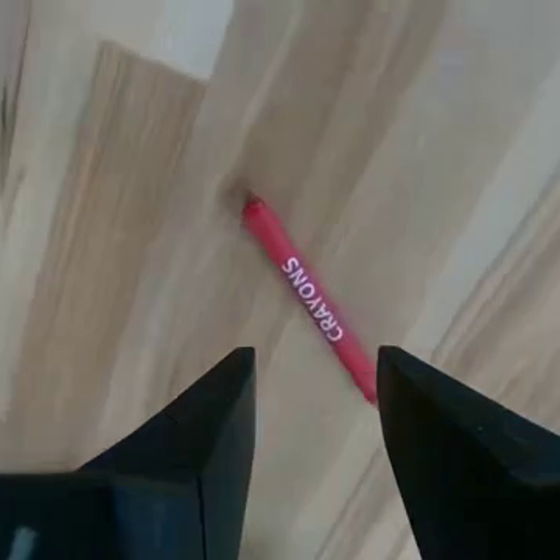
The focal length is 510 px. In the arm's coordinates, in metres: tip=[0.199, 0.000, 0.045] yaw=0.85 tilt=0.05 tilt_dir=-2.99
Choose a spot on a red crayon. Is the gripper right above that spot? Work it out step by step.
Red crayon: pixel (308, 299)
Spot straight below the gripper: (313, 281)
Gap right in the picture ≈ -0.001 m
Gap up in the picture ≈ -0.006 m
Picture right, in the arm's axes = (cos(yaw), sin(yaw)) = (cos(0.85), sin(0.85)) = (0.660, 0.751)
Picture up, in the arm's axes = (-sin(yaw), cos(yaw)) = (-0.751, 0.660)
Move = gap right · picture right + gap up · picture up = -0.001 · (0.660, 0.751) + (-0.006) · (-0.751, 0.660) = (0.004, -0.005) m
New position = tip + move = (0.199, 0.000) + (0.004, -0.005) = (0.203, -0.005) m
Distance to move = √(0.004² + (-0.005)²) = 0.006 m
Lined up (within 0.02 m)? 0.006 < 0.02, so yes
